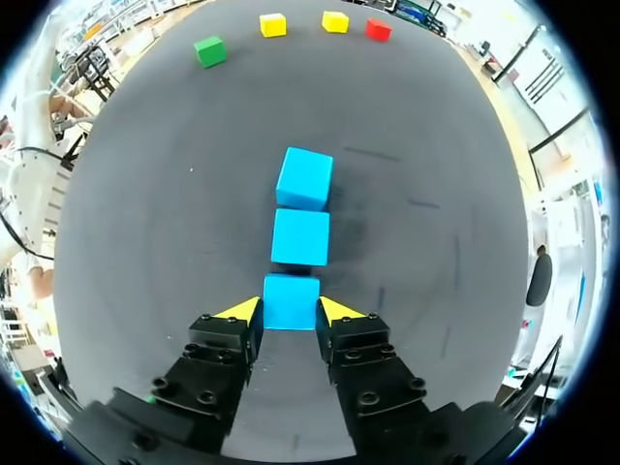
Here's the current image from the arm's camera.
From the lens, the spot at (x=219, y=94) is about 6.4 in away.
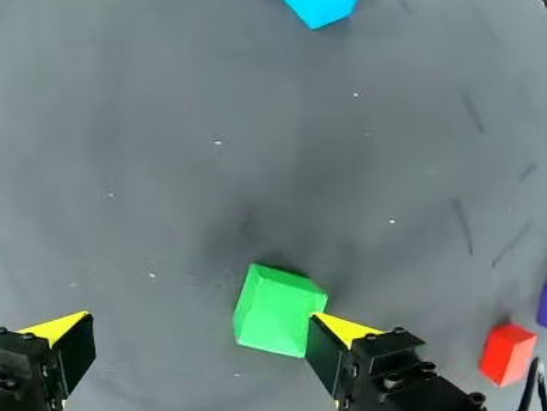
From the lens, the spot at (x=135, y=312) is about 5.2 in away.
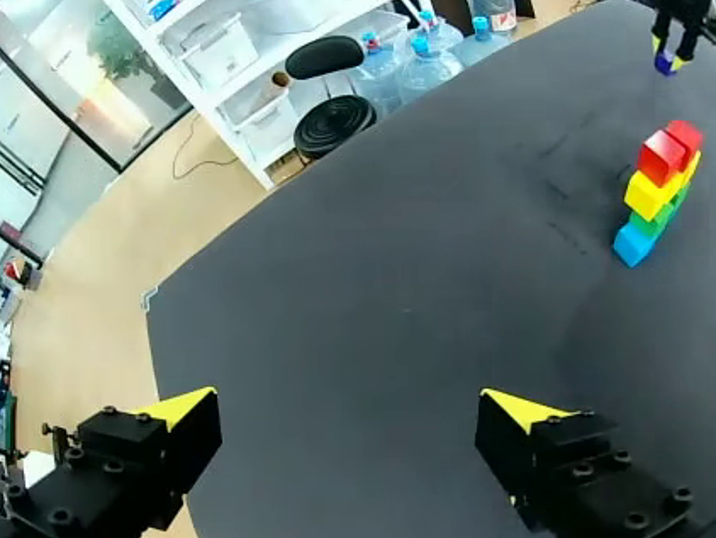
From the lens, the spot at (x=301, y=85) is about 55.9 in away.
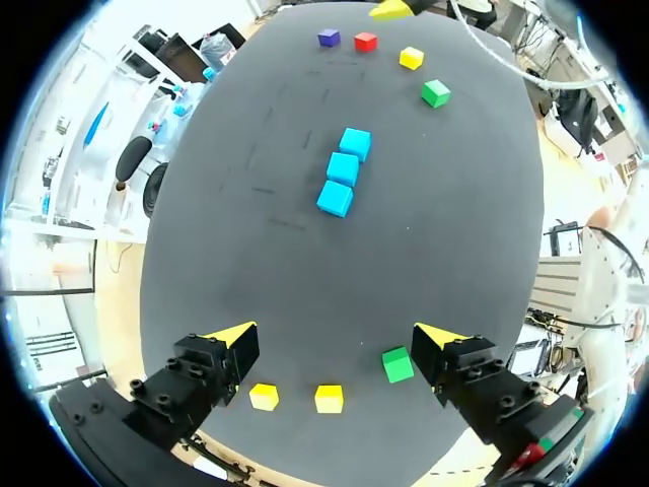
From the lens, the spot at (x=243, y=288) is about 10.7 in away.
